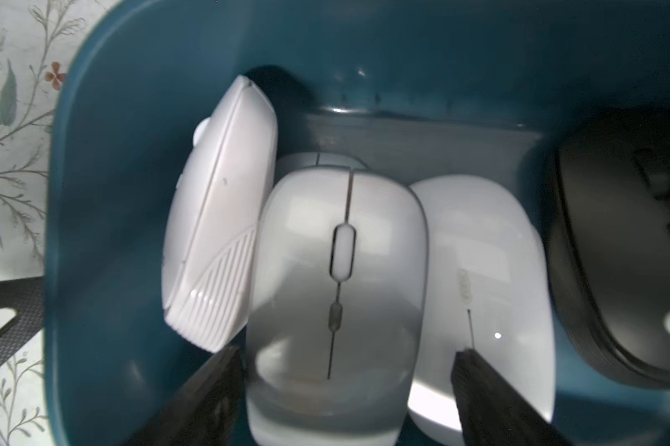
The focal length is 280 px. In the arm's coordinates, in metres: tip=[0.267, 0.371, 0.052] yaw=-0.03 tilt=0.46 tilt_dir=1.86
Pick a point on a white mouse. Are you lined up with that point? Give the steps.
White mouse: pixel (341, 247)
Spot straight below the gripper: (352, 364)
Gap right in the image ≈ -0.002 m
Gap up in the image ≈ 0.039 m
Image right, in the arm's axes = (cos(yaw), sin(yaw)) = (cos(-0.03), sin(-0.03)) = (1.000, -0.030)
Image up, in the arm's axes = (-sin(yaw), cos(yaw)) = (0.030, 1.000)
Move = gap right × image right + gap up × image up = -0.002 × (1.000, -0.030) + 0.039 × (0.030, 1.000) = (-0.001, 0.039) m
Target = tip + move = (0.267, 0.371) + (-0.001, 0.039) = (0.266, 0.410) m
Distance to move = √((-0.001)² + 0.039²) = 0.039 m
Lined up (within 0.02 m)? 0.039 ≥ 0.02, so no
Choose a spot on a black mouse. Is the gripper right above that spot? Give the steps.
Black mouse: pixel (657, 263)
Spot straight below the gripper: (352, 364)
Gap right in the image ≈ 0.106 m
Gap up in the image ≈ 0.032 m
Image right, in the arm's axes = (cos(yaw), sin(yaw)) = (cos(-0.03), sin(-0.03)) = (1.000, -0.030)
Image up, in the arm's axes = (-sin(yaw), cos(yaw)) = (0.030, 1.000)
Move = gap right × image right + gap up × image up = 0.106 × (1.000, -0.030) + 0.032 × (0.030, 1.000) = (0.107, 0.029) m
Target = tip + move = (0.267, 0.371) + (0.107, 0.029) = (0.374, 0.400) m
Distance to move = √(0.107² + 0.029²) = 0.111 m
Lined up (within 0.02 m)? 0.111 ≥ 0.02, so no
